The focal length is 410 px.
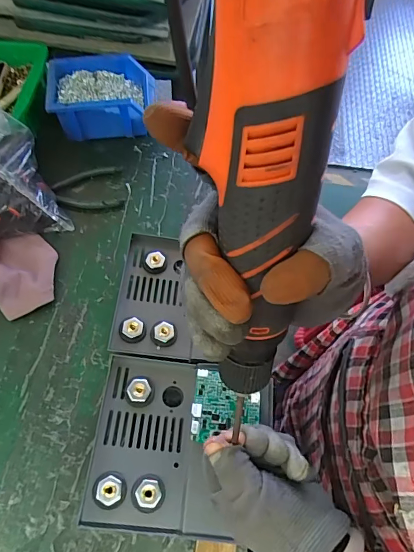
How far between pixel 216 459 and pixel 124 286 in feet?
0.88

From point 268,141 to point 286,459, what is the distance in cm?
23.3

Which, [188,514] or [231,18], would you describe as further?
[188,514]

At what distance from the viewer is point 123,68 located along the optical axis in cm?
61.0

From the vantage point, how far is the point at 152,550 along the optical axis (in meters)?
0.39

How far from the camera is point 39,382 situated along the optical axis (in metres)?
0.46

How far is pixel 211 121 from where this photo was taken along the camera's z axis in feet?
0.49

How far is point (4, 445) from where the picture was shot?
428 millimetres

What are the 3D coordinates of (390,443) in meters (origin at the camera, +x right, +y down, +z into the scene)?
(0.108, 0.099, 0.240)

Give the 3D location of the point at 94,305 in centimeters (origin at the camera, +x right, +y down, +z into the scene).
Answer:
(-13.9, 3.6, 50.1)

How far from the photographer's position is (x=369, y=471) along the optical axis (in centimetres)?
29.4

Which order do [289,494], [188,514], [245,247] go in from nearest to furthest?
1. [245,247]
2. [289,494]
3. [188,514]

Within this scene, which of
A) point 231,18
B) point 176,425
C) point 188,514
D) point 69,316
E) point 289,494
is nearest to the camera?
point 231,18

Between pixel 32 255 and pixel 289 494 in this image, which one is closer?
pixel 289 494

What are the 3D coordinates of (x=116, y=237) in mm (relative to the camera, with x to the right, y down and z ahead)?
(-121, -52, 546)

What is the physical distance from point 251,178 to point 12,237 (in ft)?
1.52

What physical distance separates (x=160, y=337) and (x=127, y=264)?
10.9cm

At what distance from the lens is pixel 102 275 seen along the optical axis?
521 millimetres

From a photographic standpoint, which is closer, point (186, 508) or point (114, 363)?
point (186, 508)

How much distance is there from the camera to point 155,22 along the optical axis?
0.65 metres

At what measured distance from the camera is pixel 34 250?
519 millimetres

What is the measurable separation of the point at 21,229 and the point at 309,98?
47.2 centimetres

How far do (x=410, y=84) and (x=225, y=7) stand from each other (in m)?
2.15
